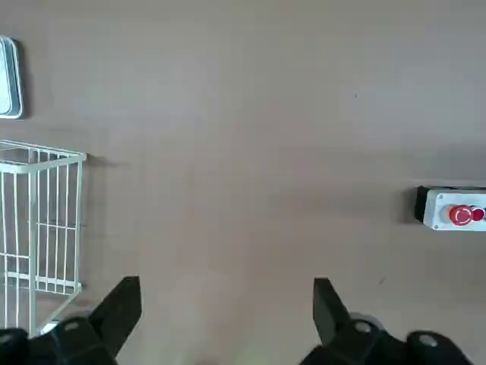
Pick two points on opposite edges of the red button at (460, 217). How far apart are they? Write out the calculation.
Physical span ≈ 3.7 cm
Endpoints: (459, 205), (461, 225)
Span in the image = √((461 - 459)² + (225 - 205)²) = 20 px
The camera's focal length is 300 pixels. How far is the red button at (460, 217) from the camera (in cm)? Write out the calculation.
Distance = focal length × physical span / span in the image = 300 × 3.7 / 20 = 55.5 cm
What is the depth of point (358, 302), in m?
0.655
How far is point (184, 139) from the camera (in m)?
0.589
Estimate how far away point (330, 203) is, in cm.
61.0
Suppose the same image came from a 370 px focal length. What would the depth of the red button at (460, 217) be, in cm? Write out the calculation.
Distance = focal length × physical span / span in the image = 370 × 3.7 / 20 = 68.5 cm
